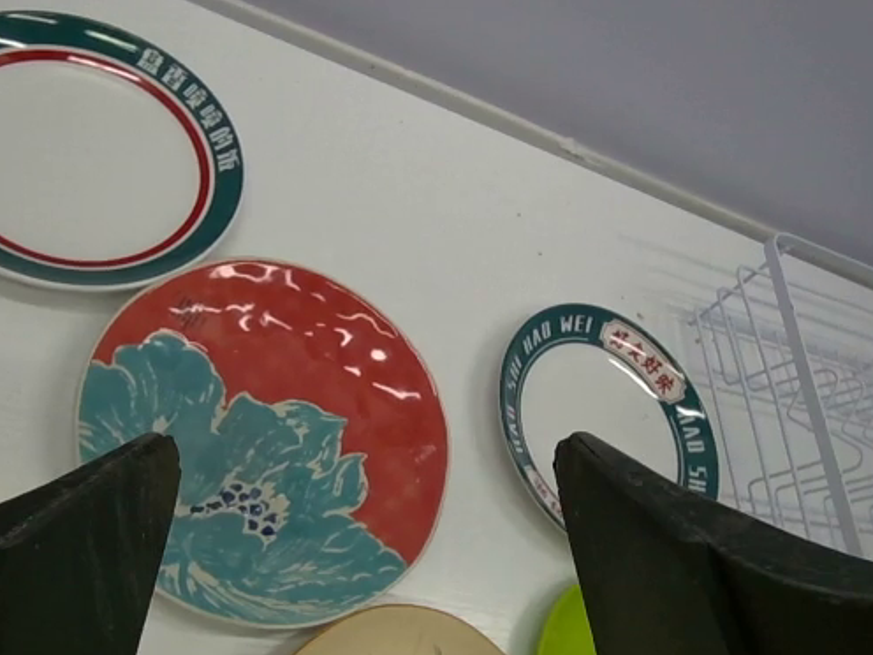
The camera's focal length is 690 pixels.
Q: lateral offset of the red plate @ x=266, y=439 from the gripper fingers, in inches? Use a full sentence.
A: The lateral move that lines the hand up with the red plate @ x=266, y=439 is 2.6 in to the left.
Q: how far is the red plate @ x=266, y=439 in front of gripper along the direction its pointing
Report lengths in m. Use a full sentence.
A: Along the gripper's pointing direction, the red plate @ x=266, y=439 lies ahead of the fingertips by 0.136 m.
